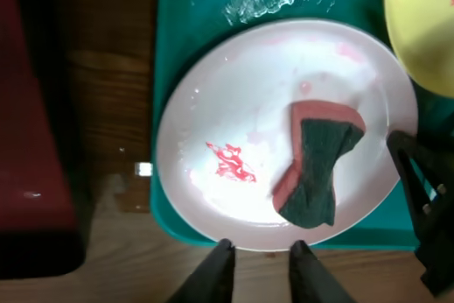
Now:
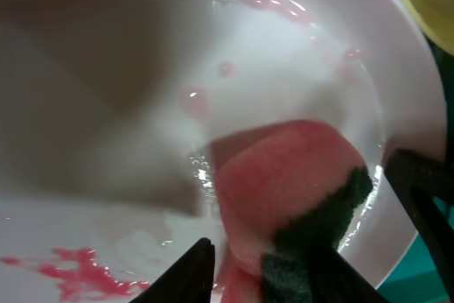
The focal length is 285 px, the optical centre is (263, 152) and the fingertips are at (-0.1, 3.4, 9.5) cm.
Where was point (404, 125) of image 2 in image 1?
[398, 118]
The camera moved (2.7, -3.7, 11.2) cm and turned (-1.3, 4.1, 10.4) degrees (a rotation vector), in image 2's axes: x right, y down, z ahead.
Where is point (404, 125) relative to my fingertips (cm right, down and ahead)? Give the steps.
Same point in image 1: (398, 118)
Lens distortion: small
Without the rotation = (398, 118) rotated by (1.3, -4.1, -10.4) degrees = (366, 91)
Shift in x = 366 - 404 = -38 px
Pixels from centre = 366 - 263 = 103 px
Depth = (focal length * move right - pixels from centre * move ahead) / shift = (285 * 2.7 - 103 * 11.2) / (-38) = (769.5 - 1153.6) / (-38) = -384.1 / (-38) = 10.1 cm
Right of the camera = (x - centre x) * depth / focal length = (404 - 263) * 10.1 / 285 = 5.0 cm
Down from the camera = (y - centre y) * depth / focal length = (125 - 152) * 10.1 / 285 = -1.0 cm
Offset = (right, down, depth) - fingertips = (5.0, -1.0, 10.1) - (-0.1, 3.4, 9.5) = (5.1, -4.4, 0.6) cm
Would closing now pinch that exact spot? no
